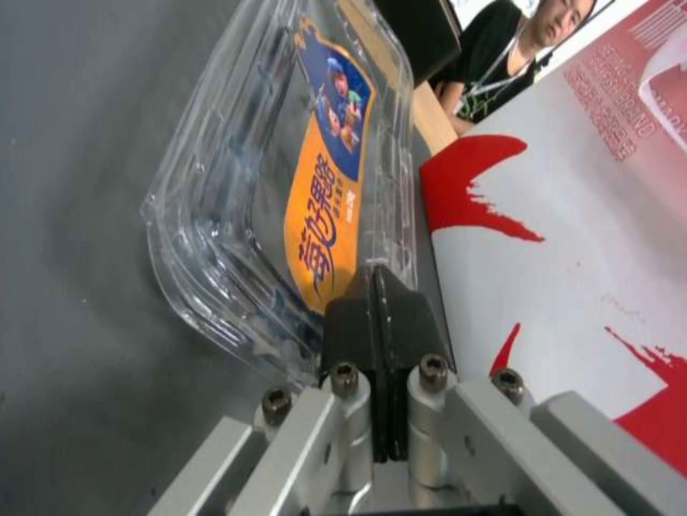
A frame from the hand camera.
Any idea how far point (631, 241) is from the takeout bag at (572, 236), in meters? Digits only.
0.031
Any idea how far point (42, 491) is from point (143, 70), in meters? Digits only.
0.101
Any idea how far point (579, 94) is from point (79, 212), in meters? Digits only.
0.316
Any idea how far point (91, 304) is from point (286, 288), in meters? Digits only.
0.067
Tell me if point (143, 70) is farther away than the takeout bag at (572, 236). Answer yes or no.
No
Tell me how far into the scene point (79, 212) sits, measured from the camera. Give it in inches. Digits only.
3.6
